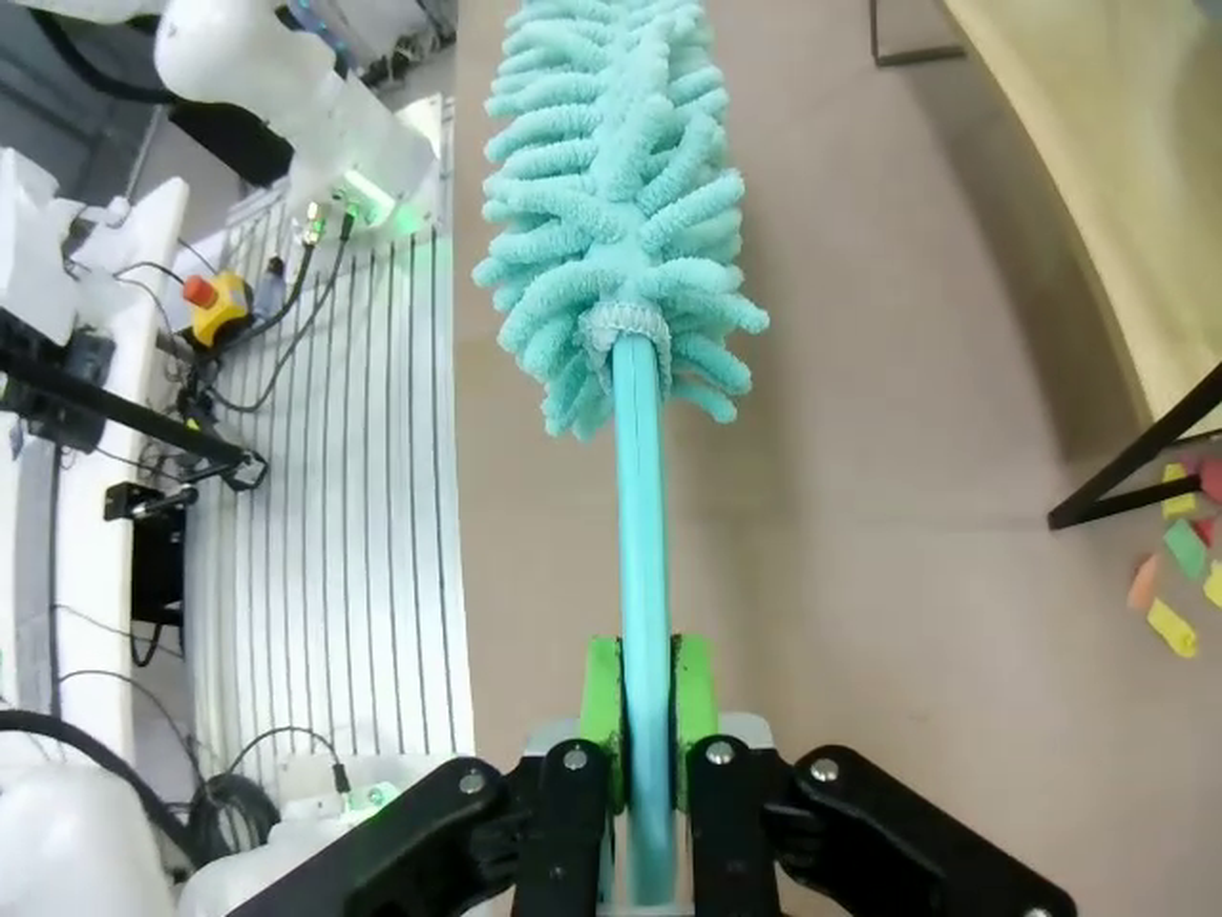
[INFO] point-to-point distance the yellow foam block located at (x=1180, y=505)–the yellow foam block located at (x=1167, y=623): 77 millimeters
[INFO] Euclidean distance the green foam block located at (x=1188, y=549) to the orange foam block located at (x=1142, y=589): 45 millimeters
